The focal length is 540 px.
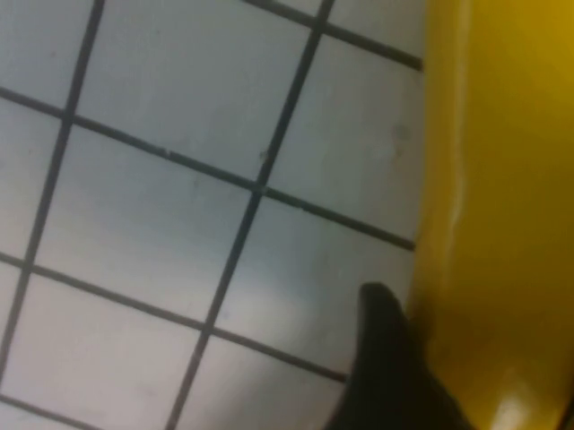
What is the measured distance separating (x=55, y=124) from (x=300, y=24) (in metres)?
0.07

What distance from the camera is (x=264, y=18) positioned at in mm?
139

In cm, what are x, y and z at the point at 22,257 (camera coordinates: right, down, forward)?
(-7.5, 0.9, 15.7)

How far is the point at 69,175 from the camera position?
151mm

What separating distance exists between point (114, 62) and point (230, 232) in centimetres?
5.4

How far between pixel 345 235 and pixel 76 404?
0.10 meters

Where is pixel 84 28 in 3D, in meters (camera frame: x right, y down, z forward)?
(-0.052, -0.052, 0.142)

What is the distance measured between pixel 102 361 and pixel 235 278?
0.157ft

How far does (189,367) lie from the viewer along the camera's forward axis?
0.528ft

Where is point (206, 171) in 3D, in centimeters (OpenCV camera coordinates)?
(-2.1, -1.5, 14.8)

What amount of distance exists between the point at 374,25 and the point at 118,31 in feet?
0.21

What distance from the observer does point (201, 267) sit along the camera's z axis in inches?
6.05

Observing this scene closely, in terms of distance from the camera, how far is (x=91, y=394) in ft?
0.54

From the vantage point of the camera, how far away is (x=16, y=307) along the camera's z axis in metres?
0.16

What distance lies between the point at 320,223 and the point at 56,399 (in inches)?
3.80

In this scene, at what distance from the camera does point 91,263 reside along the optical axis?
0.16 metres

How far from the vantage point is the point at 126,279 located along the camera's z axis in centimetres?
15.6

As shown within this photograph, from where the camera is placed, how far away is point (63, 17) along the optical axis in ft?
0.47
